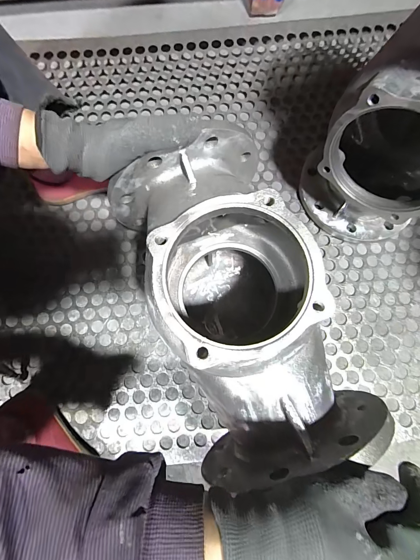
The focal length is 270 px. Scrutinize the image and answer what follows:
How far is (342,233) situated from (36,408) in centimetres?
58.5

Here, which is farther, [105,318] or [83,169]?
[105,318]

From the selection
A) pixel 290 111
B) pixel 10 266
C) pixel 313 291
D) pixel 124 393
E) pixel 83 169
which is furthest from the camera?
pixel 290 111

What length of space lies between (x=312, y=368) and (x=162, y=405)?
26.2 cm

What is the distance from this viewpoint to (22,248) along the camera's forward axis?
0.507 meters

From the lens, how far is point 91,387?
452 millimetres

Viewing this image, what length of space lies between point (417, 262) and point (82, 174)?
0.553 metres

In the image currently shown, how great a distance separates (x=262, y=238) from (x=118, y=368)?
31.4 centimetres

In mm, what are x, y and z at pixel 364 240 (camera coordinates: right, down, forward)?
(271, -69, 480)

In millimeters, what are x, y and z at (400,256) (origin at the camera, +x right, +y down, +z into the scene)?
(344, -42, 493)

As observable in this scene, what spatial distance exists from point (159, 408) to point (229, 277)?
0.792ft

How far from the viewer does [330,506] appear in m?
0.181

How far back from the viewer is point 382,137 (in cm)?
43.4

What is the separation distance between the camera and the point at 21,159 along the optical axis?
0.269 metres

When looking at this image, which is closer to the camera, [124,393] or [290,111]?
[124,393]

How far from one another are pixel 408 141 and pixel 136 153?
432 millimetres

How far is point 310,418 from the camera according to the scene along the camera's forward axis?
10.62 inches

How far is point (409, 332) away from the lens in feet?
1.510

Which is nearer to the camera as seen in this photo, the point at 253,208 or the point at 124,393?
the point at 253,208

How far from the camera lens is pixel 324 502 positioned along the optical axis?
18.2 centimetres

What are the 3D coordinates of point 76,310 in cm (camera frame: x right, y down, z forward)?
(-23.2, 5.3, 47.8)

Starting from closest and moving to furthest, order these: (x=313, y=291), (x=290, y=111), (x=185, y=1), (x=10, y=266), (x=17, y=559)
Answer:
(x=17, y=559) < (x=313, y=291) < (x=10, y=266) < (x=290, y=111) < (x=185, y=1)

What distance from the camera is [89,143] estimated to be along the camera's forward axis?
0.273 metres
